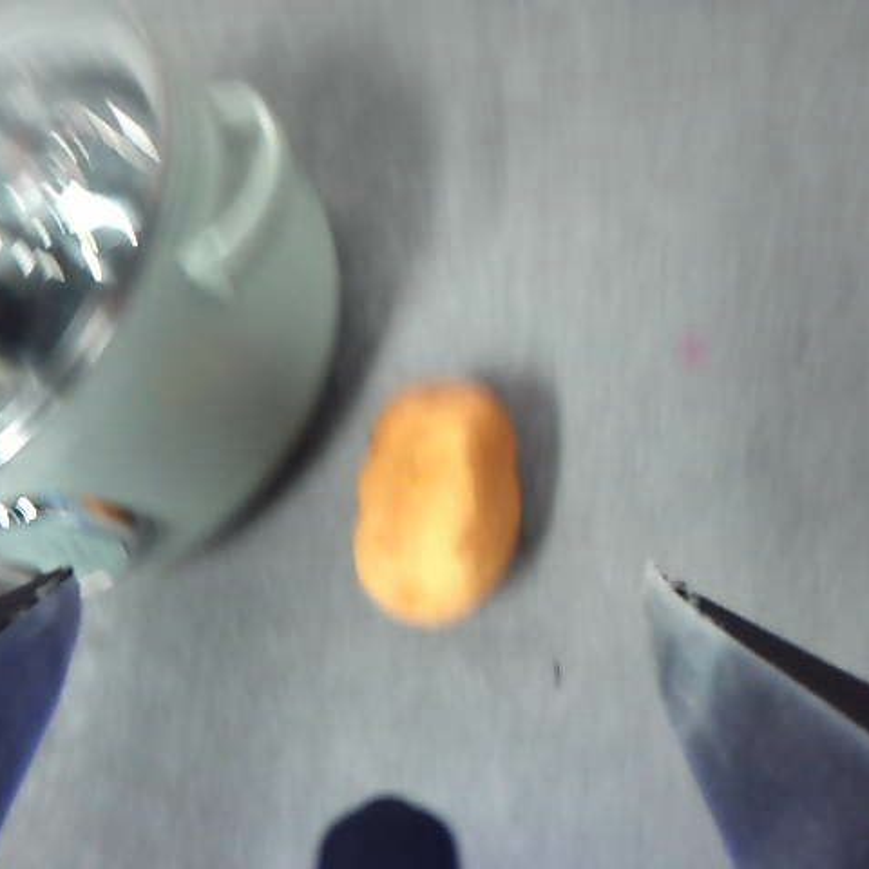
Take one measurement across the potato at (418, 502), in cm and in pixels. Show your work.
Actual span: about 6.1 cm
Edges: (357, 502), (522, 502)
Apparent span = 522 - 357 = 165 px
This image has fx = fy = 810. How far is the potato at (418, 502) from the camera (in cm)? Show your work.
Distance = focal length * actual span / apparent span = 810 * 6.1 / 165 = 29.9 cm
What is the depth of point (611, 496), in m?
0.31
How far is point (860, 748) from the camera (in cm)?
8.4
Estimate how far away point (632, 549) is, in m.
0.30
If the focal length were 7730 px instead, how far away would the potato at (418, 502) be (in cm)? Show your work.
Distance = focal length * actual span / apparent span = 7730 * 6.1 / 165 = 285.8 cm
